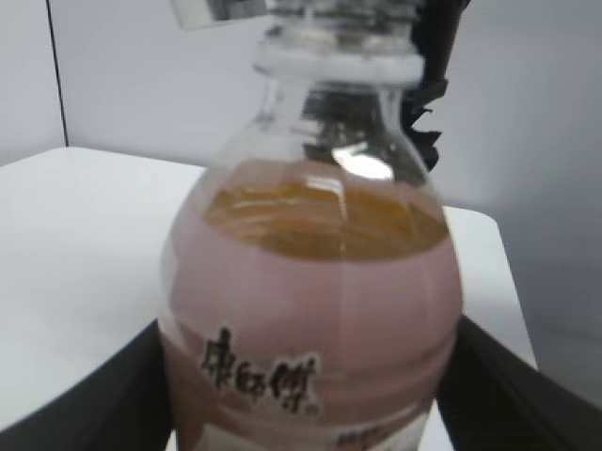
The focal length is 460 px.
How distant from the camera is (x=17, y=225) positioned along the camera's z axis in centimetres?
43.2

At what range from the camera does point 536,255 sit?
53.4cm

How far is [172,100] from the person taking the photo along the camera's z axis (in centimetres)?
62.3

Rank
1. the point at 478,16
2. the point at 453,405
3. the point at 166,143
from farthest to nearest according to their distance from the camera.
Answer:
the point at 166,143 → the point at 478,16 → the point at 453,405

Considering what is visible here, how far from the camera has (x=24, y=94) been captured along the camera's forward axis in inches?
24.59

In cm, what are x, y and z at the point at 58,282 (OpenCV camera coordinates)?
(-18.1, 5.4, 34.9)

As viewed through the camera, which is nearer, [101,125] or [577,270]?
[577,270]

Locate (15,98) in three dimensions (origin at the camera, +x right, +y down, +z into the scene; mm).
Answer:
(-375, -147, 613)

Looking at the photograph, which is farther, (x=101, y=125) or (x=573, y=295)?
(x=101, y=125)

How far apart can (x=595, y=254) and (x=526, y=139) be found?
15.2cm

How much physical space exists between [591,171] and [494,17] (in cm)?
18.7

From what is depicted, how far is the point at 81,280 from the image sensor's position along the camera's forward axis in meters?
0.356

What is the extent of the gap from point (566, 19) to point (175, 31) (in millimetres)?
435

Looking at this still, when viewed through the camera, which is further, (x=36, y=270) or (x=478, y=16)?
(x=478, y=16)

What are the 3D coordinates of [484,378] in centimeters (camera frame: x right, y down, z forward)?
(3.2, 3.0, 8.2)

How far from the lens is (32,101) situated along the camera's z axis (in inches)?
25.08

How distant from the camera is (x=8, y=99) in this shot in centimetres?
60.5

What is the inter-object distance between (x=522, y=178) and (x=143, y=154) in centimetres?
49.9

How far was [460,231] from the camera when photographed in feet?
1.673

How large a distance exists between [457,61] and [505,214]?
180 millimetres

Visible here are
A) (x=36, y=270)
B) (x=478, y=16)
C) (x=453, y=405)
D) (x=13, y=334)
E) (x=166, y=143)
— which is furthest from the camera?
(x=166, y=143)

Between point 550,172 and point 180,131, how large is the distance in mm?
460

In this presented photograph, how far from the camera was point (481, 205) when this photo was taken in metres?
0.537
